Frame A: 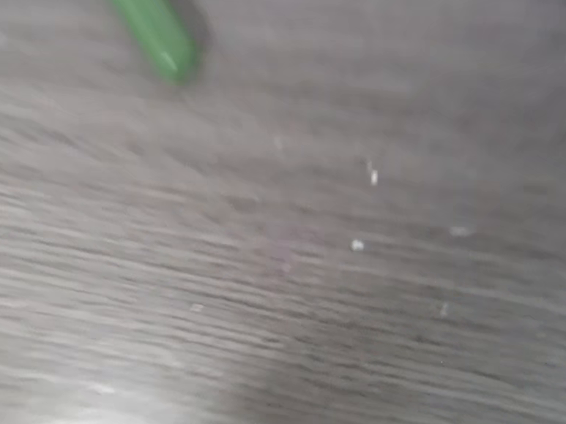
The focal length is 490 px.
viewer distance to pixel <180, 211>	11.7cm
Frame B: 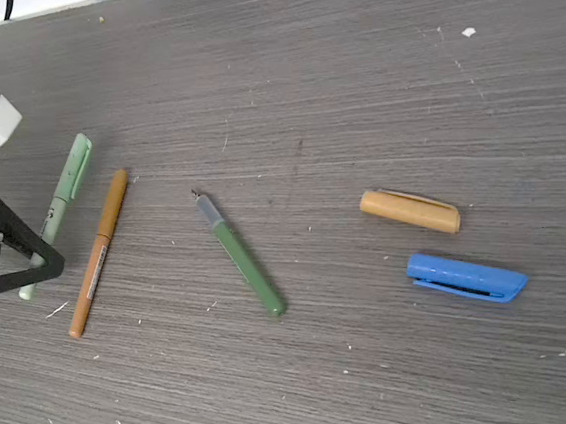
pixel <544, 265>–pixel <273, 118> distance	20.8cm
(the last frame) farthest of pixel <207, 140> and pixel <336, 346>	pixel <207, 140>
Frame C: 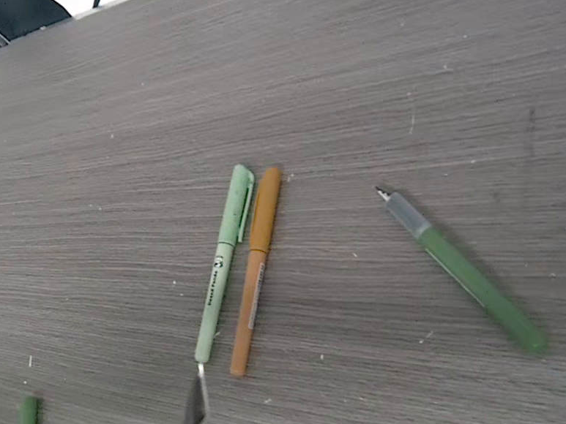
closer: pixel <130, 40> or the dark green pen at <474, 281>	the dark green pen at <474, 281>
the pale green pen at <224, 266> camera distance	34.7cm
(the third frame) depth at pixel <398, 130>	34.8cm
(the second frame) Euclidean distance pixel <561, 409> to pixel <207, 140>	29.2cm
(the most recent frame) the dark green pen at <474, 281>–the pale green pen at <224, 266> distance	15.6cm
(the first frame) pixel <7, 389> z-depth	11.5cm
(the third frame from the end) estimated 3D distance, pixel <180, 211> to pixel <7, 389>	6.5cm
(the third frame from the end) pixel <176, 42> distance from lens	11.0cm
